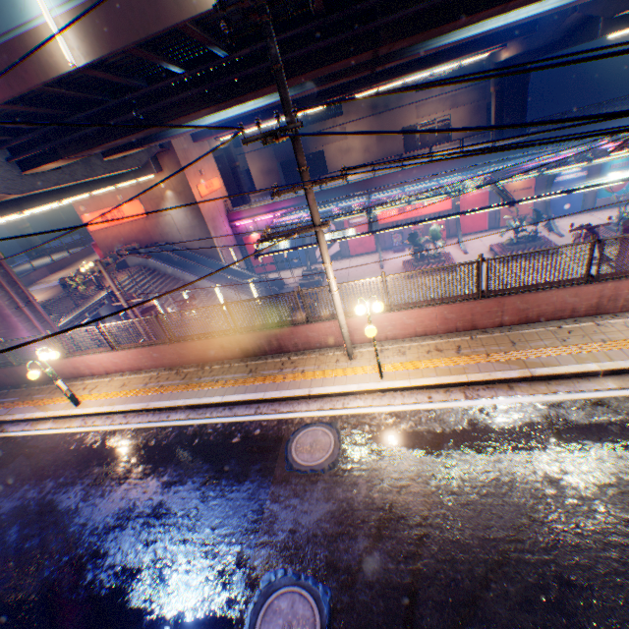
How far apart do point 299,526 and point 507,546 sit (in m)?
3.55

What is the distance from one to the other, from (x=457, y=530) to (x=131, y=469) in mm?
7927

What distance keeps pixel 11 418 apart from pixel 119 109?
12.6 m

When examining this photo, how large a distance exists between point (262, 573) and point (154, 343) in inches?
325

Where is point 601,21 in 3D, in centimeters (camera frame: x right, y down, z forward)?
(1612, -1646, 1764)

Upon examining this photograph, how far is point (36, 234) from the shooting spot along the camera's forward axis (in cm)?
484

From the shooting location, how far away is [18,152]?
46.6ft

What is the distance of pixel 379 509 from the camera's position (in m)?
5.95

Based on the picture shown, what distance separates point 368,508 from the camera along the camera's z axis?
6.02 meters

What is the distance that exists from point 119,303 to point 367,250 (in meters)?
23.9

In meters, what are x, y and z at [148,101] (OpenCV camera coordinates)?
(-6.52, -8.38, 12.38)

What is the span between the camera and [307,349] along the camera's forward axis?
1045 centimetres

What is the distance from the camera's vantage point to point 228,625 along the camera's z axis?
506cm

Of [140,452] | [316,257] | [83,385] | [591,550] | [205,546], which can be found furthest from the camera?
[316,257]

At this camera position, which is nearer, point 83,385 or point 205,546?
point 205,546

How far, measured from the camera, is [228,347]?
35.8 ft

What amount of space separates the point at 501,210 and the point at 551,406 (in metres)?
27.1

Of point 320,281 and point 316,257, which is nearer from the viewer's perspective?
point 320,281

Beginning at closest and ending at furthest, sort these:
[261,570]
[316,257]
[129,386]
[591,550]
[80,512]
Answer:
1. [591,550]
2. [261,570]
3. [80,512]
4. [129,386]
5. [316,257]

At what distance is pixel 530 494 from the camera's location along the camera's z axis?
18.1 feet

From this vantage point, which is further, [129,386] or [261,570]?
[129,386]

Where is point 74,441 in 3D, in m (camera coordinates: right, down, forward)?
(-7.60, 4.03, 9.95)

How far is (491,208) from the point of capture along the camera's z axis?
16.0 metres
